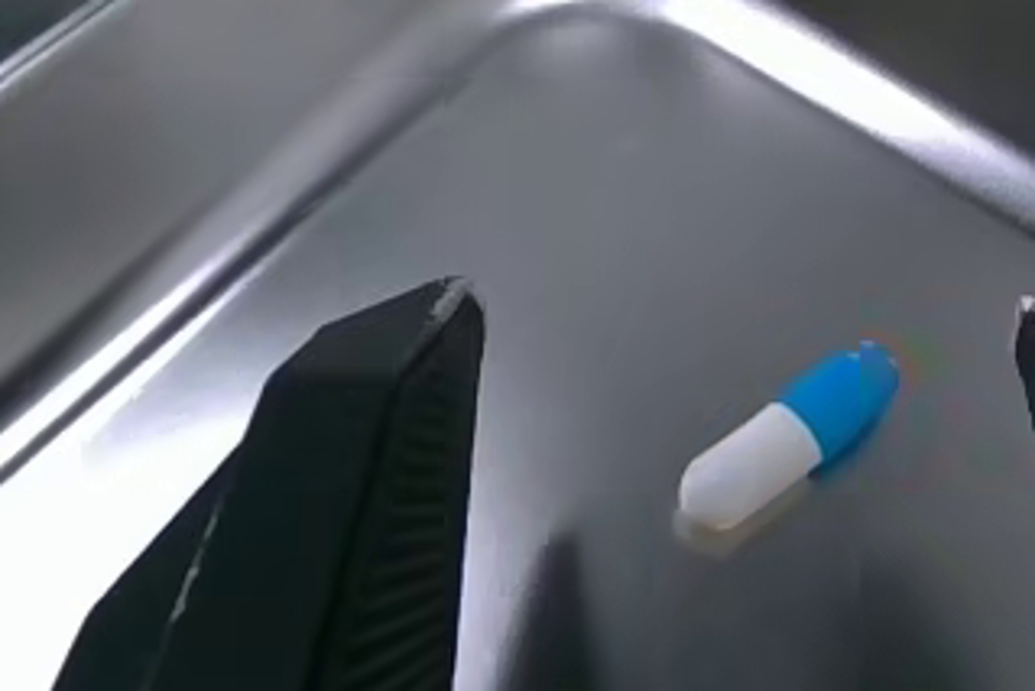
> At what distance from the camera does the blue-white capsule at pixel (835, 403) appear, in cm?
Its depth is about 12.7 cm.
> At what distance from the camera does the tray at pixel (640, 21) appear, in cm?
Its depth is about 15.7 cm.
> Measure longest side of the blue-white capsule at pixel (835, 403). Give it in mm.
Looks like 27 mm.
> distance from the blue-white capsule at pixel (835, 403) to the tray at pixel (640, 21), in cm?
I get 5.6 cm.
